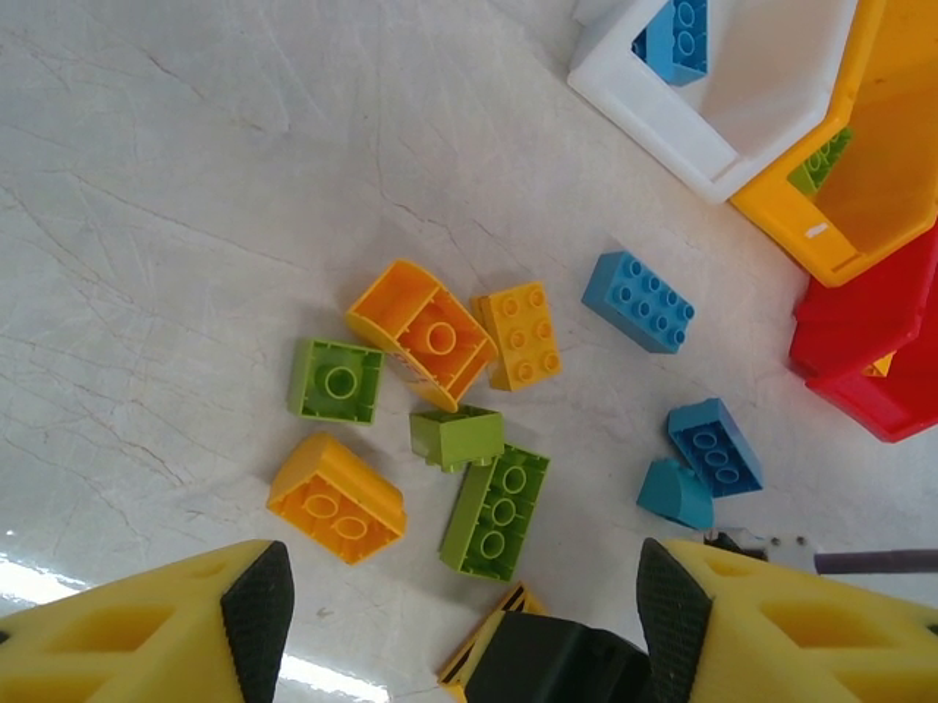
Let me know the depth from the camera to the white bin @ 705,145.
0.306 m
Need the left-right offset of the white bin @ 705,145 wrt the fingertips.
0.131 m to the right
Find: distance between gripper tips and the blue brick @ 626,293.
0.243 m
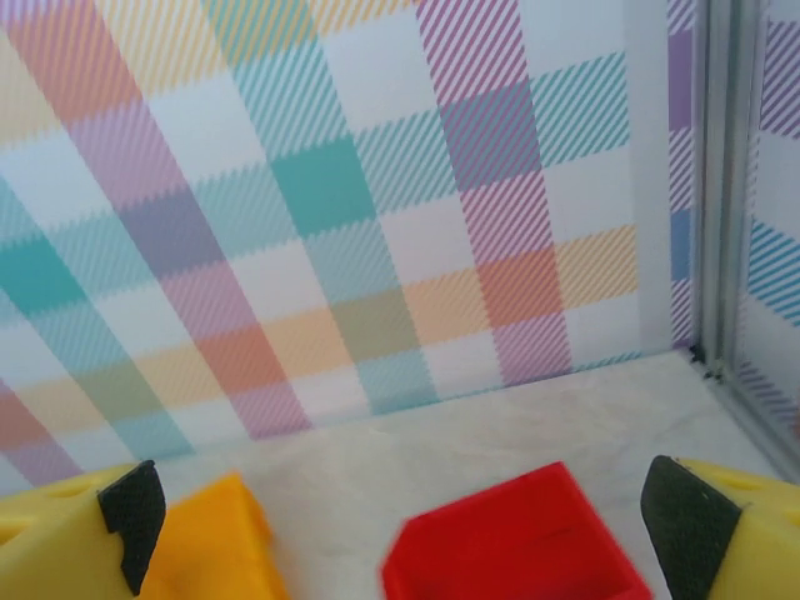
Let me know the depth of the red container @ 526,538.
0.435 m
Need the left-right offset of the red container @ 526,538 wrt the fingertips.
0.116 m to the right
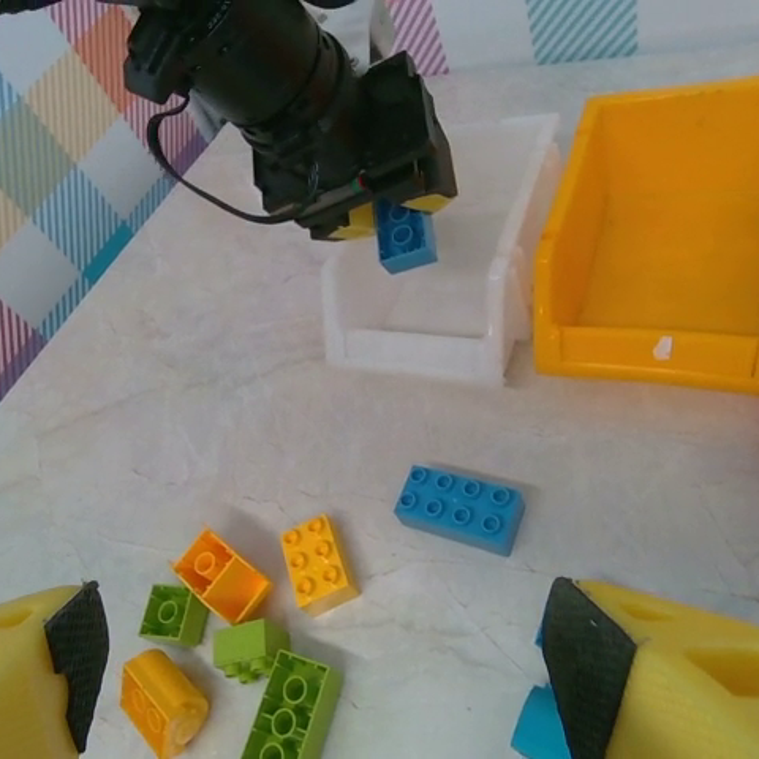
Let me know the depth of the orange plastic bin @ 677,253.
0.387 m
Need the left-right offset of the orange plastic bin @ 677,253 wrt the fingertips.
0.225 m to the right
